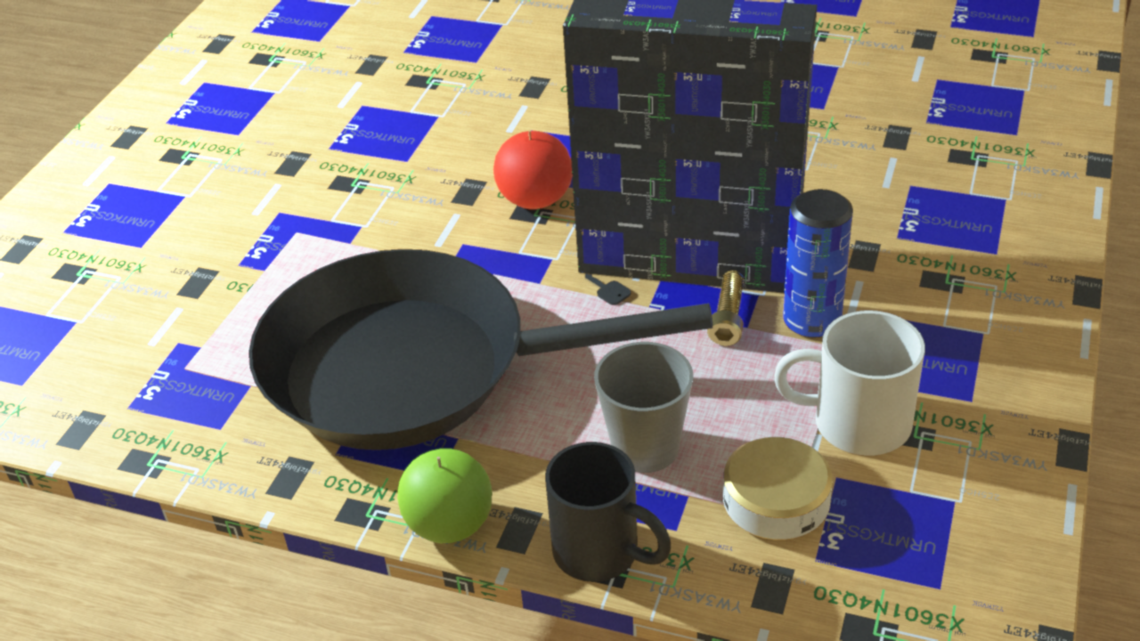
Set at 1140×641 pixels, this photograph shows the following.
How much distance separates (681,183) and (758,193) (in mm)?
69

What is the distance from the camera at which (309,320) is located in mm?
1297

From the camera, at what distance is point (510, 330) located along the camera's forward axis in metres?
1.243

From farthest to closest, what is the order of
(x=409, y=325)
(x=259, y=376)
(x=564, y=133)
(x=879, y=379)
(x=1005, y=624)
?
(x=564, y=133)
(x=409, y=325)
(x=259, y=376)
(x=879, y=379)
(x=1005, y=624)

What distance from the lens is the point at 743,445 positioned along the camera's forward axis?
3.695 feet

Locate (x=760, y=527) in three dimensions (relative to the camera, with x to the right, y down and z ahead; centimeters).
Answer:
(14.8, 16.1, 108.6)

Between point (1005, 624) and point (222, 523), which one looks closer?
point (1005, 624)

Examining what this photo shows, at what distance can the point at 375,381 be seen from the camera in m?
1.247

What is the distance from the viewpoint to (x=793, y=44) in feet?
3.725

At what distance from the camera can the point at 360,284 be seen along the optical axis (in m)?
1.319

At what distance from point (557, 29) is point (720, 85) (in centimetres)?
55.9

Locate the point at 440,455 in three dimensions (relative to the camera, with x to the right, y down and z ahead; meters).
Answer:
(-0.101, 0.105, 1.092)

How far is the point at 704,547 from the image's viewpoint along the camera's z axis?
1.095 meters

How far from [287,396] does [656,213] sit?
1.218 ft

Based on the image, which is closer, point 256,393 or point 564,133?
point 256,393

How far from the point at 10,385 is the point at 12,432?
0.062 meters

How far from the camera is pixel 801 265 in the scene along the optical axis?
3.980ft
